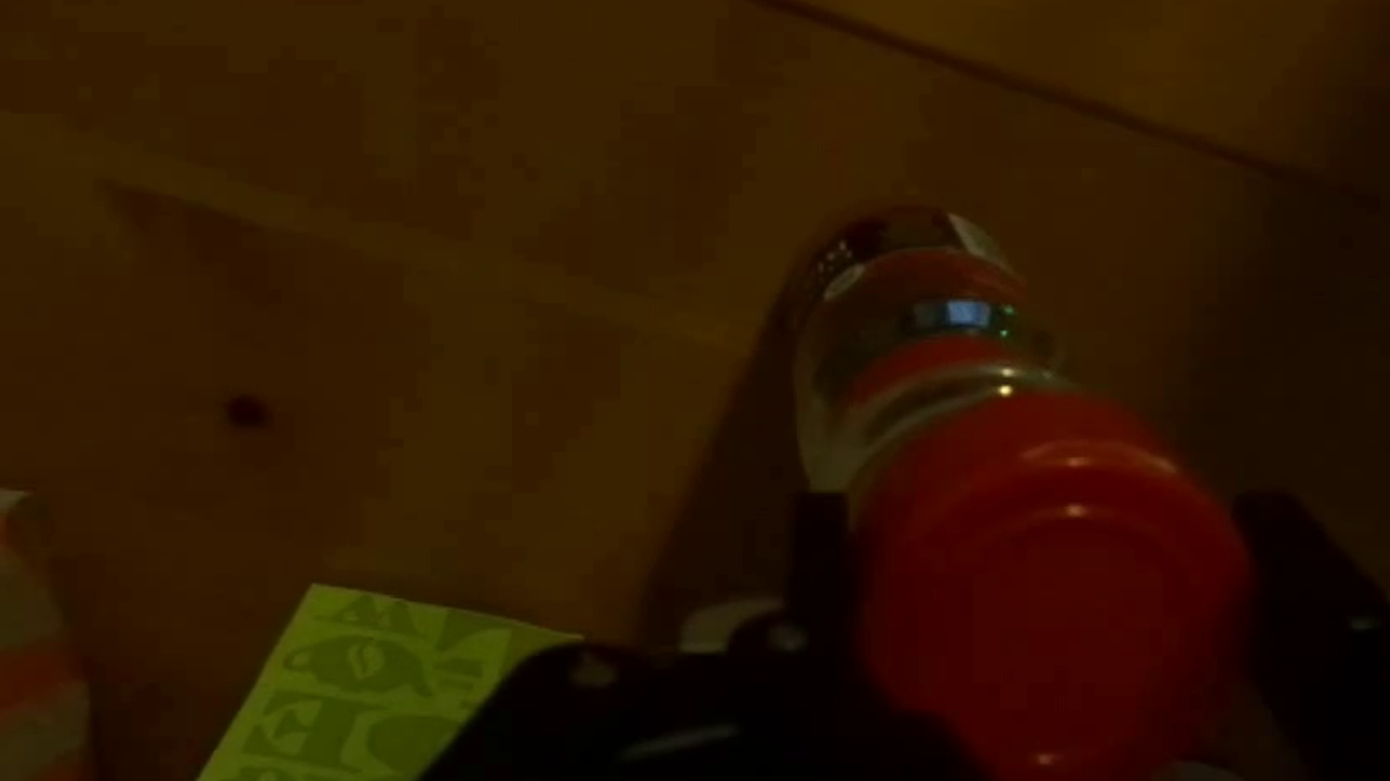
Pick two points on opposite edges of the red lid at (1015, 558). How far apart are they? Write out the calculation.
Real size ≈ 5.3 cm
Endpoints: (904, 447), (1198, 741)
Size in the image = √((1198 - 904)² + (741 - 447)²) = 416 px
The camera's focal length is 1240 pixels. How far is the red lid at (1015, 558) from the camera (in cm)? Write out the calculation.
Depth = focal length × real size / size in the image = 1240 × 5.3 / 416 = 15.8 cm
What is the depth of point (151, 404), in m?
0.29
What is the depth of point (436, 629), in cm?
29.6
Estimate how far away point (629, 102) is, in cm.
26.9
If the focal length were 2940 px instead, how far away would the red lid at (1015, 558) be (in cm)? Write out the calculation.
Depth = focal length × real size / size in the image = 2940 × 5.3 / 416 = 37.5 cm
